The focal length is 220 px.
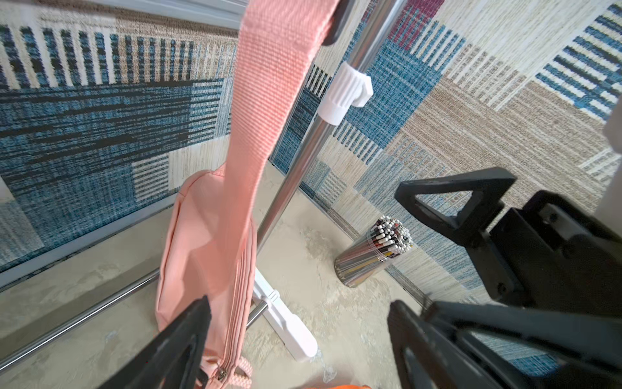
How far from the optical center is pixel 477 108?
44.0 cm

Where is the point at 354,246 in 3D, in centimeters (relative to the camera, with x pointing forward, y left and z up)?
(53.3, -13.1, -13.1)

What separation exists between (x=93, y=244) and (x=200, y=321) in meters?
0.46

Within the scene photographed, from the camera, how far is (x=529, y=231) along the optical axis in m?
0.15

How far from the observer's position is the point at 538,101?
388mm

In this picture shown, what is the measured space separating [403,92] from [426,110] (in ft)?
0.21

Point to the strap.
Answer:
(268,83)

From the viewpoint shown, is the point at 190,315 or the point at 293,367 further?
the point at 293,367

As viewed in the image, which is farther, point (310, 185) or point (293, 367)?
point (310, 185)

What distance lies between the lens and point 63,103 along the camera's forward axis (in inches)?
10.47

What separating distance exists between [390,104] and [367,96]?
0.35 m

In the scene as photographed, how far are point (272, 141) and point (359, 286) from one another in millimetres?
543

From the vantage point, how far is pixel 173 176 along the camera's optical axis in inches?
19.43

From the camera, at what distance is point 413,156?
0.54 m

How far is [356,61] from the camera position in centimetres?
19.3

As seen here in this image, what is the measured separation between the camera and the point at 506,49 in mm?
387

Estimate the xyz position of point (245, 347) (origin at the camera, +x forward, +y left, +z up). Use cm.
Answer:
(37.9, 9.7, -25.9)

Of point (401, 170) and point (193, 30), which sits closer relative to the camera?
point (193, 30)

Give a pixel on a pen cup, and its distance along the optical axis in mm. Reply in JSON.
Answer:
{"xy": [374, 256], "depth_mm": 476}
